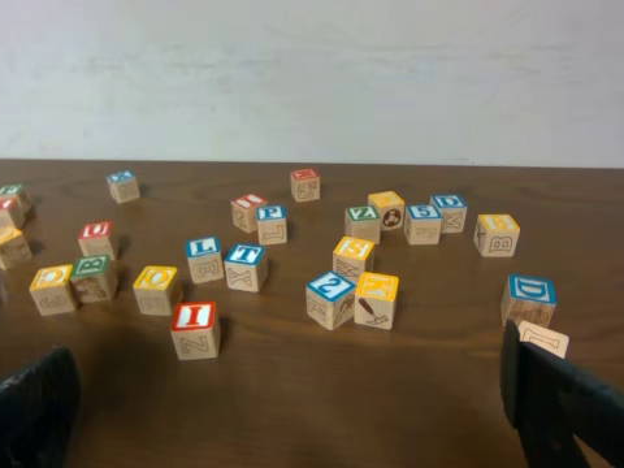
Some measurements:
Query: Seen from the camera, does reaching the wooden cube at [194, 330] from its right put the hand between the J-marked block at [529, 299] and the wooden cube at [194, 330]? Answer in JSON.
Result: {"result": "yes"}
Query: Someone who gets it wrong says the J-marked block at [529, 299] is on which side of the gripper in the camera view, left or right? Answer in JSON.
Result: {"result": "left"}
